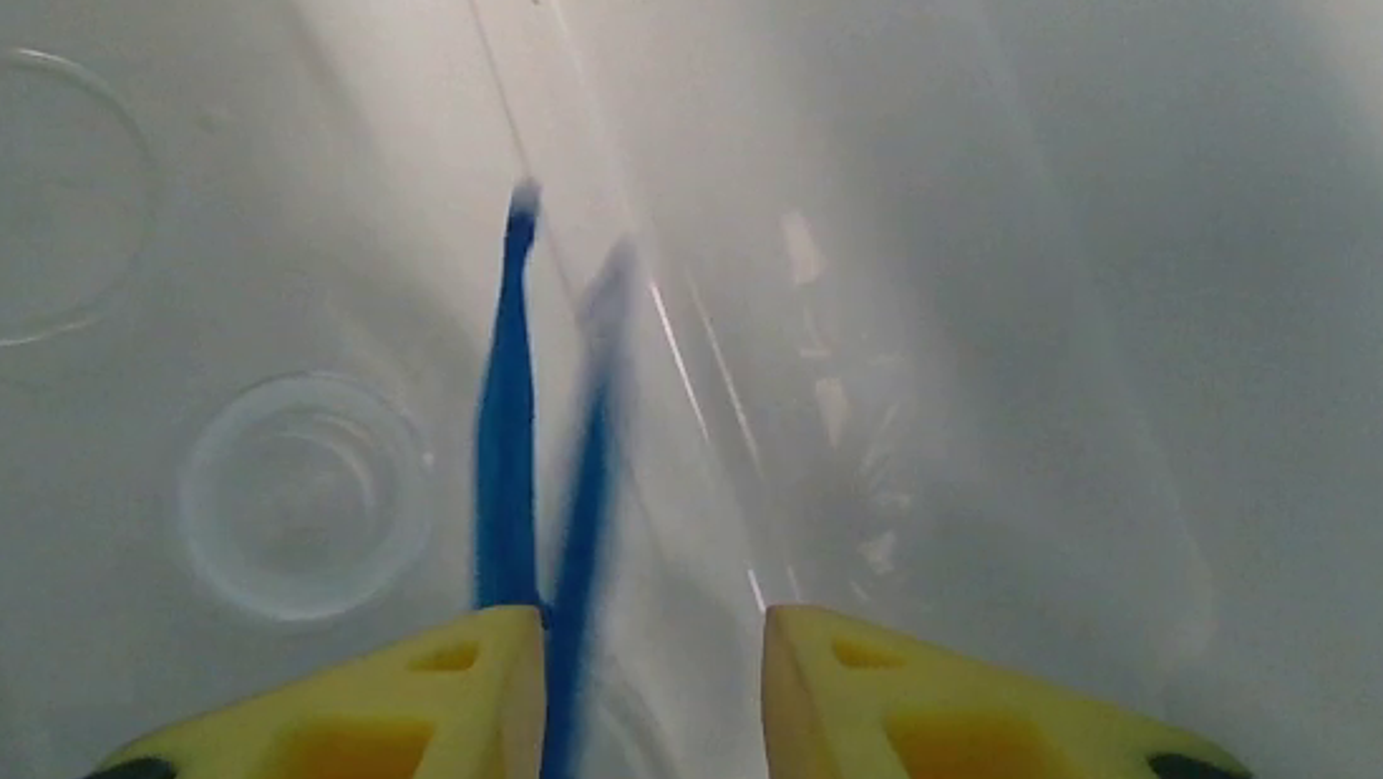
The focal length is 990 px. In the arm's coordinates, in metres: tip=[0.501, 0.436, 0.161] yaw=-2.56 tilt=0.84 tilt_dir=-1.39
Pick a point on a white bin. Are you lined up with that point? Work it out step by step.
White bin: at (973, 18)
Spot straight below the gripper: (398, 618)
Error right in the image: about 0.062 m
Error up in the image: about 0.092 m
Image right, in the arm's axes = (cos(yaw), sin(yaw)) = (cos(-2.56), sin(-2.56)) = (-0.836, -0.549)
Image up, in the arm's axes = (-sin(yaw), cos(yaw)) = (0.549, -0.836)
Move = error right * image right + error up * image up = 0.062 * (-0.836, -0.549) + 0.092 * (0.549, -0.836) = (-0.001, -0.111) m
Goal = tip + move = (0.501, 0.436) + (-0.001, -0.111) = (0.500, 0.325) m
Distance to move = sqrt((-0.001)^2 + (-0.111)^2) = 0.111 m
Lined up (within 0.02 m)? 0.111 >= 0.02, so no
